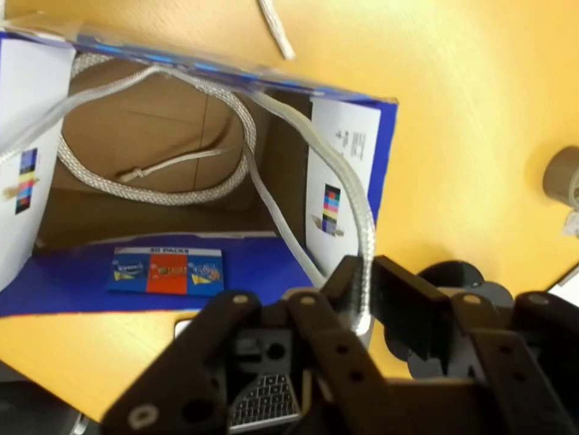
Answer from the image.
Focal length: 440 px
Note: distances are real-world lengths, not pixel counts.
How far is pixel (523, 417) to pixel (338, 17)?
49.1 cm
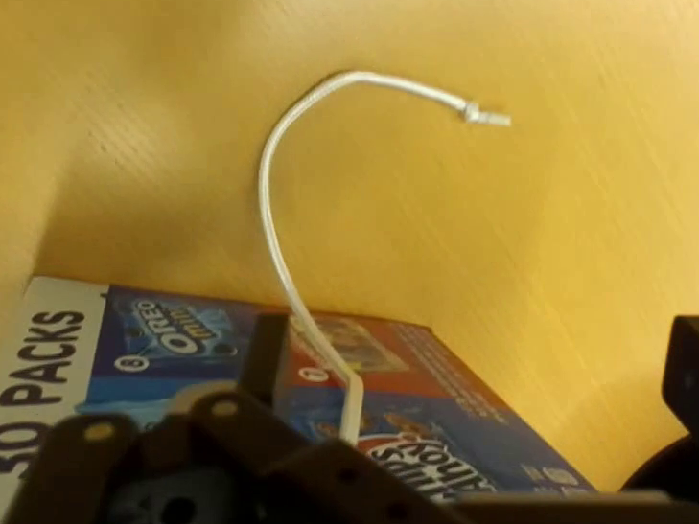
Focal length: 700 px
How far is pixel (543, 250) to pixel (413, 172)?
10.3 cm
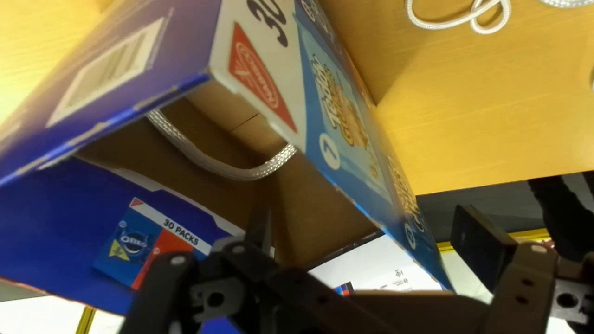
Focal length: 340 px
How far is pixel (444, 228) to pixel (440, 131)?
234.1 cm
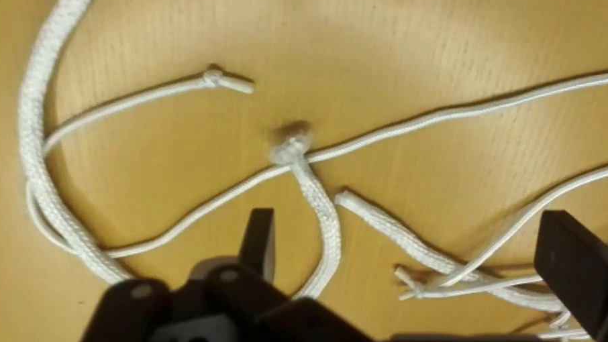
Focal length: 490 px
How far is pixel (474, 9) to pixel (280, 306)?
23.7 cm
